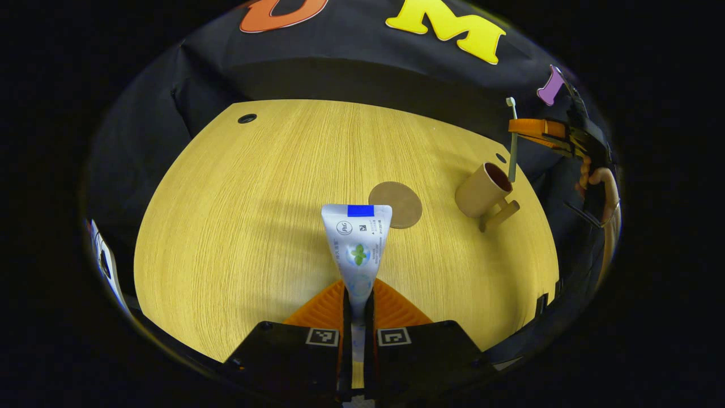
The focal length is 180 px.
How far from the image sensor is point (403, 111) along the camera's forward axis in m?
0.494

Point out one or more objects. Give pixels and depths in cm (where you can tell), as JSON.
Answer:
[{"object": "round brown coaster", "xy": [396, 204], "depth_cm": 28.6}, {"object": "pale toothbrush", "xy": [514, 145]}, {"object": "white toothpaste tube", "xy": [357, 243], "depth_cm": 10.4}, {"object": "tan cup", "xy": [481, 190]}, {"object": "wooden desktop", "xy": [255, 215], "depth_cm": 22.7}]

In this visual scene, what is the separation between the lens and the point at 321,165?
304 mm

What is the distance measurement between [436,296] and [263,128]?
49.6 centimetres

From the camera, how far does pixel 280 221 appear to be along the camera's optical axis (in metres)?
0.232

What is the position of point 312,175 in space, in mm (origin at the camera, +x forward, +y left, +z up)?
(287, 83, 57)

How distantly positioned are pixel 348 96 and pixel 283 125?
0.237 metres

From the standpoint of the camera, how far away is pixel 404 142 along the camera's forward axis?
0.391 metres

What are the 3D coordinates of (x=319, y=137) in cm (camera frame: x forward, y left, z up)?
(34.3, 9.0, 16.3)

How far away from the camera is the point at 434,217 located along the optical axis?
29.1 cm

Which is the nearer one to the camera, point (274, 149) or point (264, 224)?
point (264, 224)

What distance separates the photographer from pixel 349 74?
379 mm

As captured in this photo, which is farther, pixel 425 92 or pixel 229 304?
pixel 425 92

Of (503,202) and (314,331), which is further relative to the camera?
(503,202)

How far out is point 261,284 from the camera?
0.586 ft

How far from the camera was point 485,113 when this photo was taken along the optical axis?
467 mm

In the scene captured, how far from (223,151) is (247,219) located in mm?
200

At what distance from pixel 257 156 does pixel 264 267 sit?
0.228m
